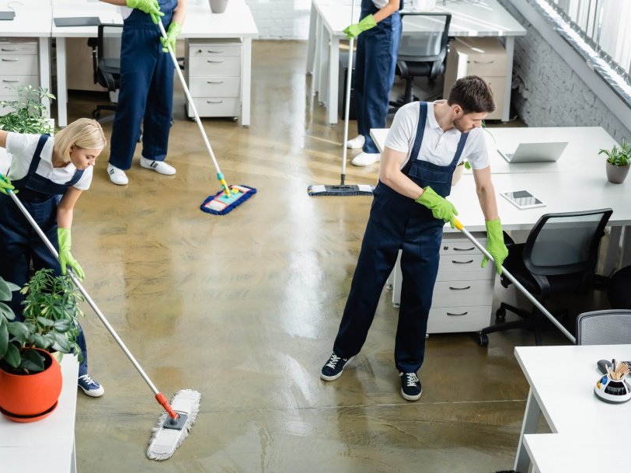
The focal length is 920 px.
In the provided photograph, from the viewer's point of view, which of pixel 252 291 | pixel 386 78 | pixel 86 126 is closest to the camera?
pixel 86 126

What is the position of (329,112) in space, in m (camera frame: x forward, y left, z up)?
(7.24, -0.11, 0.98)

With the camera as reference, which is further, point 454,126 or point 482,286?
point 482,286

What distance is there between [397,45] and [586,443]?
13.0 feet

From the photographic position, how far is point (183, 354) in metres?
4.44

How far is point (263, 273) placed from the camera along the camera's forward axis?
518 cm

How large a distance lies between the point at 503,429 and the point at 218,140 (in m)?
3.59

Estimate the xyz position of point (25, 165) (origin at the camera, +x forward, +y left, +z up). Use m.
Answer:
(3.54, 1.11, 0.27)

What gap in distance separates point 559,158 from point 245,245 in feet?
6.19

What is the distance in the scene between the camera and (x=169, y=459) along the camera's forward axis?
3755 mm

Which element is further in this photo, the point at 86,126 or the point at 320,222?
the point at 320,222

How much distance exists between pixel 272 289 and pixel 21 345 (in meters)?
2.34

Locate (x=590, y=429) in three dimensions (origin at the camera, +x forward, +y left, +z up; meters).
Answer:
(2.94, -0.88, -0.62)

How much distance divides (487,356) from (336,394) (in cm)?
84

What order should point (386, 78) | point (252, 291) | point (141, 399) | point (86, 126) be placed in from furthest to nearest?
point (386, 78) > point (252, 291) > point (141, 399) > point (86, 126)

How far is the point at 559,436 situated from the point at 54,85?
567 cm

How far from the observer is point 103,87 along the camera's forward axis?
269 inches

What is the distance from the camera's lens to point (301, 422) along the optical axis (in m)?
4.02

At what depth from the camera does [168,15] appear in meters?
5.77

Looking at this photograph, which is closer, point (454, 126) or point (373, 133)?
point (454, 126)

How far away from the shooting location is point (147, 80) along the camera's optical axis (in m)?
5.91

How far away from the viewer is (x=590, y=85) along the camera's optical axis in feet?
19.7

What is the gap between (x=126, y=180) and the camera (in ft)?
20.1
